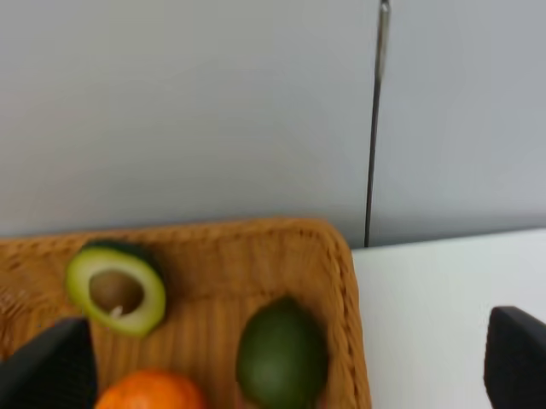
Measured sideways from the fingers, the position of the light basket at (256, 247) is 0.9 cm to the left.
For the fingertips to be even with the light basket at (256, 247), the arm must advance 24.4 cm.
